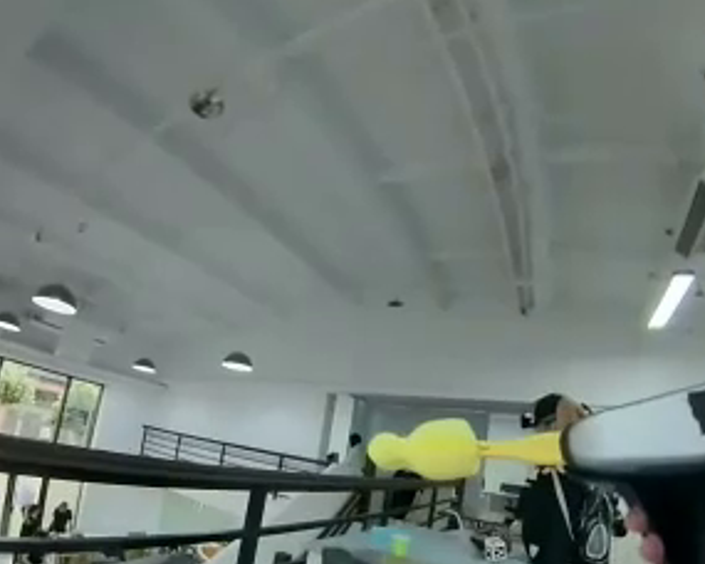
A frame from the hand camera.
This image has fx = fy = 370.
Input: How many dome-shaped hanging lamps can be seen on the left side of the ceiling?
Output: Four lamps
Input: Measure the point at [453, 451] to the spot at [194, 241], straight line.
Output: 4.79 metres
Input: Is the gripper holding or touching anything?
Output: It looks like a yellow object with a rounded, bulbous end is held at the right side of the view.
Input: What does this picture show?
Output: It shows a tilted view up toward the white ceiling of a large indoor space, with dark railings, hanging lamps, a person in dark clothing and a bright yellow object in the foreground.
Input: the depth at the point at [453, 451]?
Output: 0.17 metres
Input: depth of the spot at [458, 382]
Output: 5.01 metres
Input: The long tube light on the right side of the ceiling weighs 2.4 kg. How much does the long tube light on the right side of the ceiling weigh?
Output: The long tube light weighs 2.4 kg.
Input: Tell me if the spot at [194, 241] is nearer to the camera than 6.3 metres. Return a boolean.
Output: true
